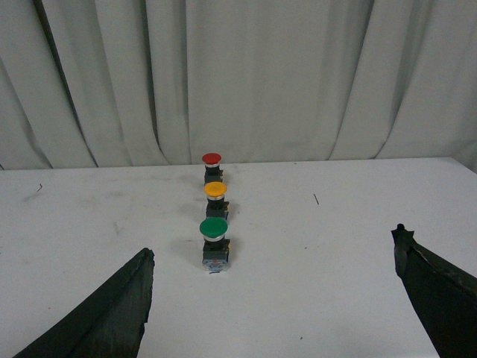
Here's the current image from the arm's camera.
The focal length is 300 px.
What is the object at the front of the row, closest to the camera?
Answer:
a push button with a green cap
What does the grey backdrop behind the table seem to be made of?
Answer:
fabric
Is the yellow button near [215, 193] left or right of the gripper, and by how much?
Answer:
48 mm left.
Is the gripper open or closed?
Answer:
The gripper is open.
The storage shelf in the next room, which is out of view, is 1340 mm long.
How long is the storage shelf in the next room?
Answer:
1340 mm
